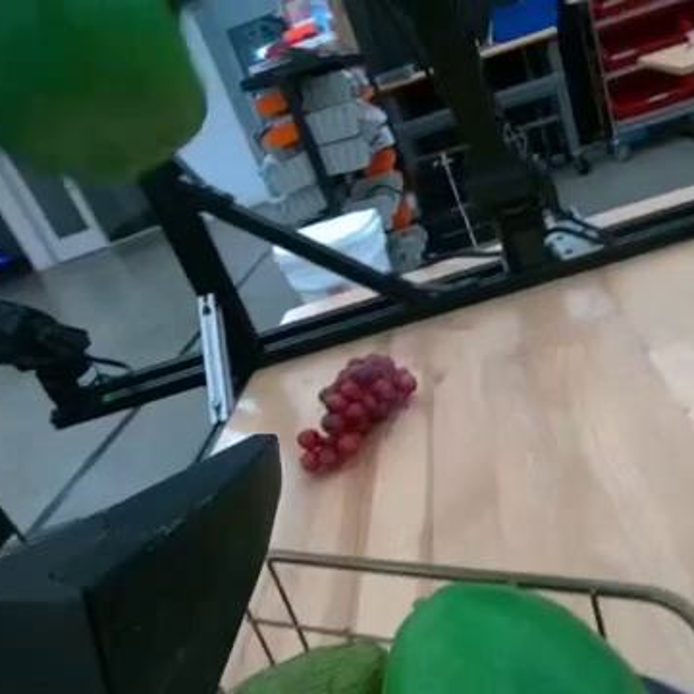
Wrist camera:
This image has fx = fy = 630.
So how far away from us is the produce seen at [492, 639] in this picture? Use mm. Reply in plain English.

The produce seen at [492, 639] sits about 159 mm away.

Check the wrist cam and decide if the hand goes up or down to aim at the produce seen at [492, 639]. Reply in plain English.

Go down.

